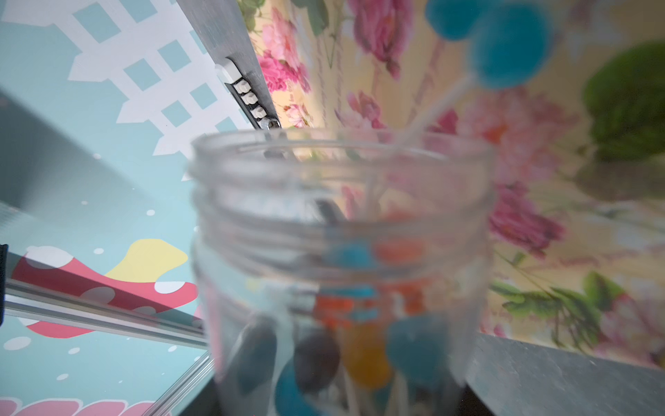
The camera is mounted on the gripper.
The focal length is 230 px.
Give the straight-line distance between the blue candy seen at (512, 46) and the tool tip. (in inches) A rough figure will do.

4 inches

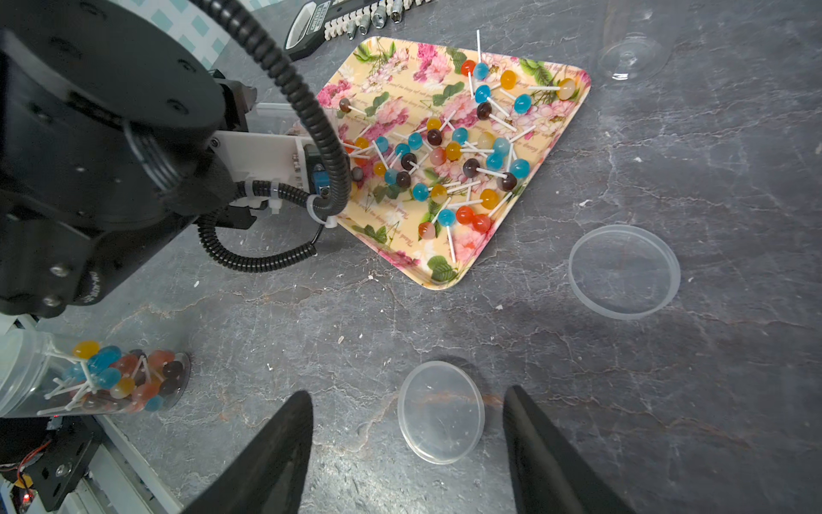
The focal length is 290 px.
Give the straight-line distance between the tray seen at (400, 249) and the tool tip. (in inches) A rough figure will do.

6 inches

